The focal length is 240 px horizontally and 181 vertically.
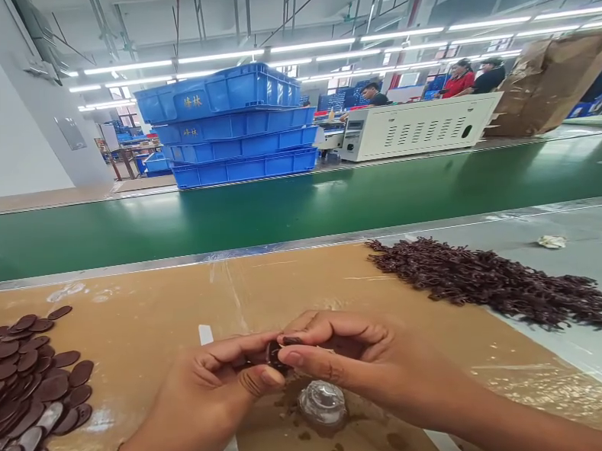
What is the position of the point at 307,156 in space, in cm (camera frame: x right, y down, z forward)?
(0.8, -37.7, 110.4)

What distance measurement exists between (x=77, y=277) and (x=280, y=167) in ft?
3.000

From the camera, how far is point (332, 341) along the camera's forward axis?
0.698 ft

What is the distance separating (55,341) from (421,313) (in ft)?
1.578

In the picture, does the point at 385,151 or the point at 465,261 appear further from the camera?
the point at 385,151

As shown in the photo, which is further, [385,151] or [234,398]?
[385,151]

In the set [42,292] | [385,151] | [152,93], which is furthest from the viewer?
[385,151]

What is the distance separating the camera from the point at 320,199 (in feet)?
4.554

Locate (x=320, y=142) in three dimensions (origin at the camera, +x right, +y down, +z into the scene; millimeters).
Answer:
(69, -525, 1312)

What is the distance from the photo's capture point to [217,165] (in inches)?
35.93

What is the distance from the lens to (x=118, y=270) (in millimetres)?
362

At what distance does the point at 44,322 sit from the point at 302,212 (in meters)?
1.252

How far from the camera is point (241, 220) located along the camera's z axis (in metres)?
1.256

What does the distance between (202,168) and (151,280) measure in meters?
0.701

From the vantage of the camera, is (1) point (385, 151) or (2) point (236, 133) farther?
(1) point (385, 151)

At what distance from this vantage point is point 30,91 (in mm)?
843

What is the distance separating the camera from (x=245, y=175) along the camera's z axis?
1009 mm

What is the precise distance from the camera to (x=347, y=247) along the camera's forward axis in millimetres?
496

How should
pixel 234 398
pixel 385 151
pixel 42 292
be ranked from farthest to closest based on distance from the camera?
pixel 385 151
pixel 42 292
pixel 234 398

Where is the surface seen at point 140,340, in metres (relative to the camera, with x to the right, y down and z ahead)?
(-0.196, 0.196, 0.241)

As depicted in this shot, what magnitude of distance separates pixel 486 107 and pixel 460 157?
0.935 feet

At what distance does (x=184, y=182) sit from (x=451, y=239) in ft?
2.766

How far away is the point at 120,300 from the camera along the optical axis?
0.967 ft
